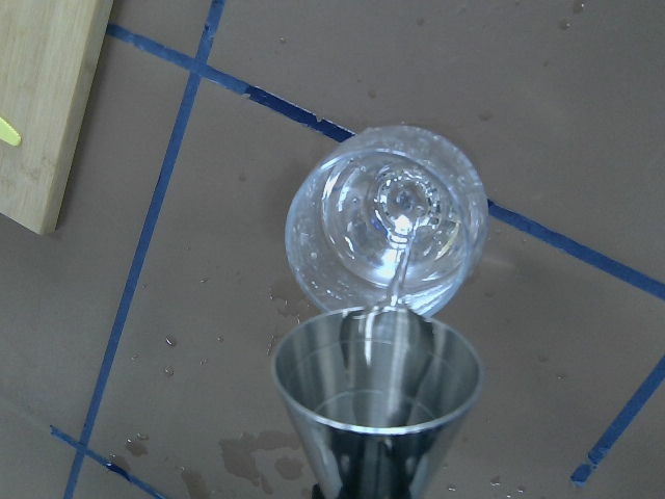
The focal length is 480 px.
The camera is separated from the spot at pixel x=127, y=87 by 15 inches.
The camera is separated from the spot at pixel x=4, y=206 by 17 inches.
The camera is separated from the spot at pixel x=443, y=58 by 13 inches.
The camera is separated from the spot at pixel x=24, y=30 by 15 inches.
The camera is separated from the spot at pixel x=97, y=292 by 17 inches.
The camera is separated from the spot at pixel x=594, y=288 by 13 inches.
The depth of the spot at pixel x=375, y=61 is 13 inches.
